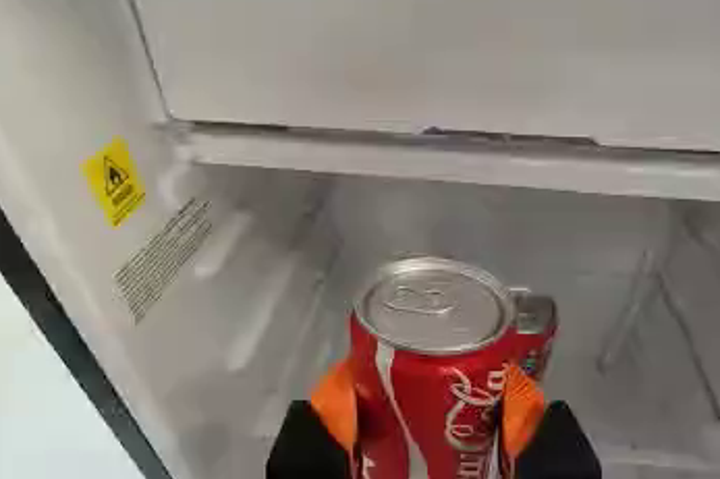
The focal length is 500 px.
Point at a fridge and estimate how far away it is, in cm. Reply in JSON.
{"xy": [704, 65], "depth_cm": 20.9}
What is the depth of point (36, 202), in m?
0.188
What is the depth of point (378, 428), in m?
0.175
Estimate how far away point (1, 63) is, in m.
0.165
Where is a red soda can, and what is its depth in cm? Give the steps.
Location: (432, 320)
Edges: (357, 397), (499, 397)
Size in the image = 499 - 357 = 142 px
Physical size ~ 4.9 cm
Distance from the camera = focal length * physical size / size in the image = 500 * 4.9 / 142 = 17.3 cm
